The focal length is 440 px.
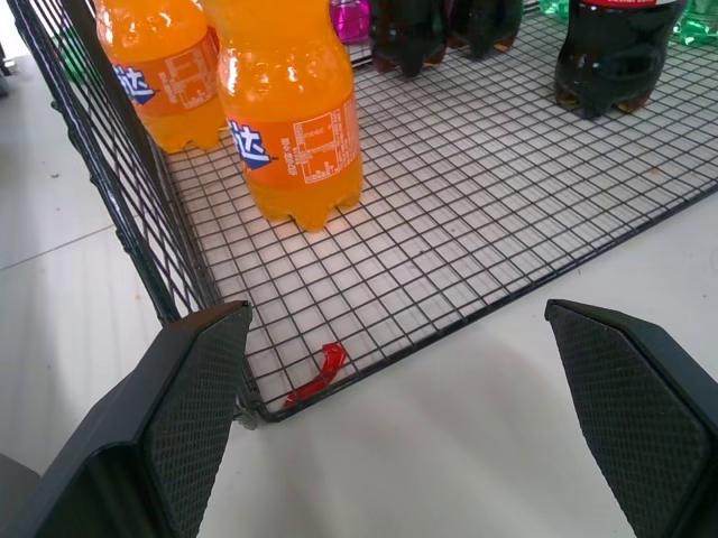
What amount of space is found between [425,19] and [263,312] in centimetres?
23.7

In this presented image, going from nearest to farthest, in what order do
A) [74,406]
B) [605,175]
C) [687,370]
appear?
[687,370], [74,406], [605,175]

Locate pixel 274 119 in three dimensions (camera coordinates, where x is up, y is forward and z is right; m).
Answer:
(0.068, 0.197, -0.038)

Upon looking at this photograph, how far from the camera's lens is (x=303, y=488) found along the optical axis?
15.5 centimetres

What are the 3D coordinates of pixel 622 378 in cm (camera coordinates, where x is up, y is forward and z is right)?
(-1.9, 7.6, 4.6)

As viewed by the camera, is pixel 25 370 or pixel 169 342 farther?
pixel 25 370

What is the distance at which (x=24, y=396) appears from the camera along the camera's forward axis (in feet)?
0.626

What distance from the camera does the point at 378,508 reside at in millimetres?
147

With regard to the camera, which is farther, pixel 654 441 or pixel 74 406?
pixel 74 406

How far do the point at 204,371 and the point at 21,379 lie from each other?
177mm

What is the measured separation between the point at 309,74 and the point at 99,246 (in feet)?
0.530

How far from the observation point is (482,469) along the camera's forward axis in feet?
0.498

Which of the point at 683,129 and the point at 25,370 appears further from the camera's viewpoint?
the point at 683,129

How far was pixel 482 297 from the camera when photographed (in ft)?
0.659

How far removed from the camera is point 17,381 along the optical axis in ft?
0.642

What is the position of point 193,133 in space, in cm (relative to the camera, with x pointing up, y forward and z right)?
(8.9, 28.6, -10.7)

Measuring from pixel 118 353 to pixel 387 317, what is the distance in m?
0.126

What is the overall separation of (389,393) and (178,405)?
0.397ft

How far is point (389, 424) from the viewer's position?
16.8cm

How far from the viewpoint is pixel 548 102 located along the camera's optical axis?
31.0 cm

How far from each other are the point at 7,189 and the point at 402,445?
31.7 centimetres

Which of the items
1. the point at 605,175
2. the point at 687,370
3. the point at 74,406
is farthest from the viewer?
the point at 605,175

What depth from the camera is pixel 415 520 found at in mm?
142
